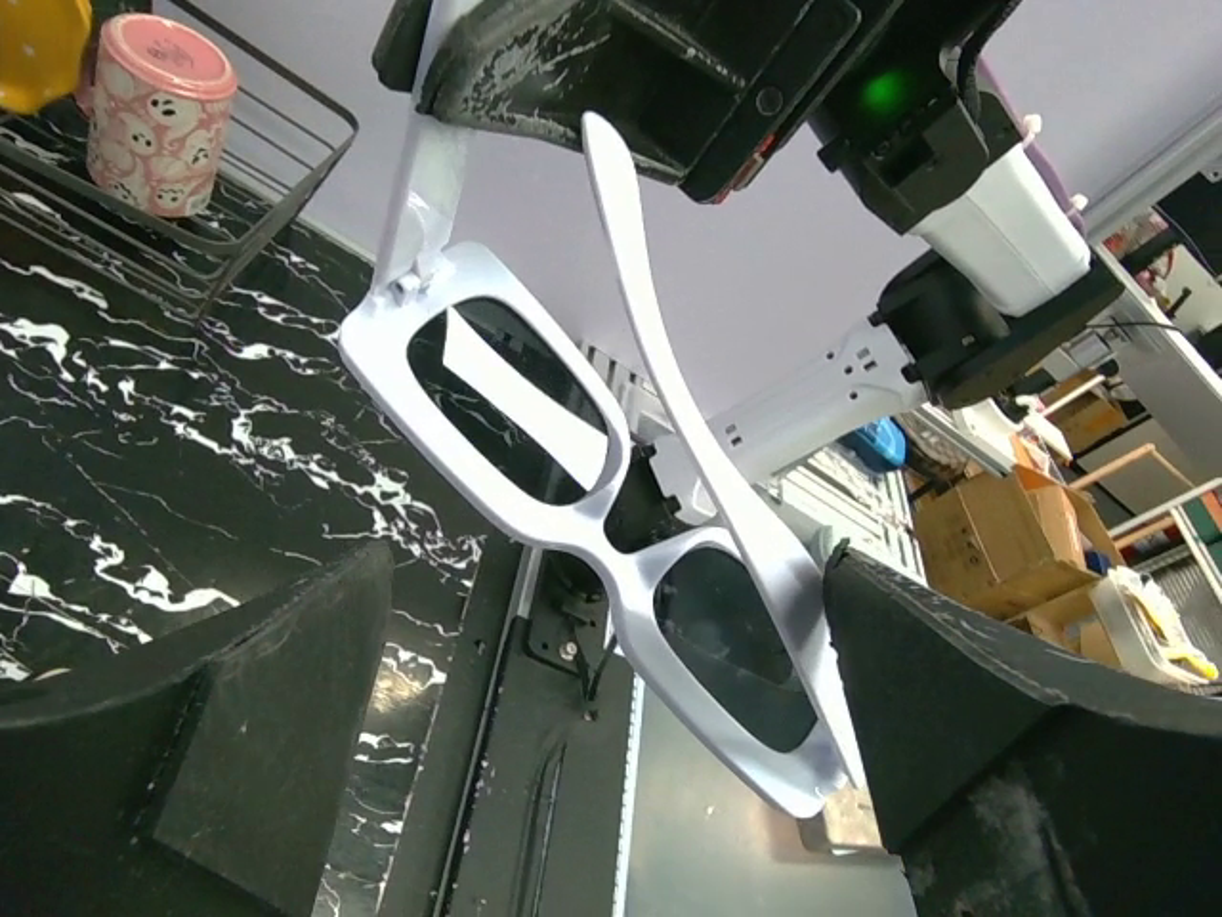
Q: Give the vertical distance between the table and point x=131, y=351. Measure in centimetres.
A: Approx. 0.0 cm.
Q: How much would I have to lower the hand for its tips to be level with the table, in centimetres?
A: Approx. 38.7 cm.
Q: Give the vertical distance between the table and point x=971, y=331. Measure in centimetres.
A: Approx. 37.1 cm.
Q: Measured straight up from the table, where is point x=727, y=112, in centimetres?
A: Approx. 44.7 cm.
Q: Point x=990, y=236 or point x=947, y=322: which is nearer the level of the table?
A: Point x=947, y=322.
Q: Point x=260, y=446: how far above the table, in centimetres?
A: Approx. 0.0 cm.
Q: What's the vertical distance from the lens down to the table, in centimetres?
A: Approx. 49.2 cm.
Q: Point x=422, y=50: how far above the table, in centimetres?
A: Approx. 44.4 cm.
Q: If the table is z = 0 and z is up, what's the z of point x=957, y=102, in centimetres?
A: Approx. 46.8 cm.
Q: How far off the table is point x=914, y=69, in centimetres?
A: Approx. 46.6 cm.
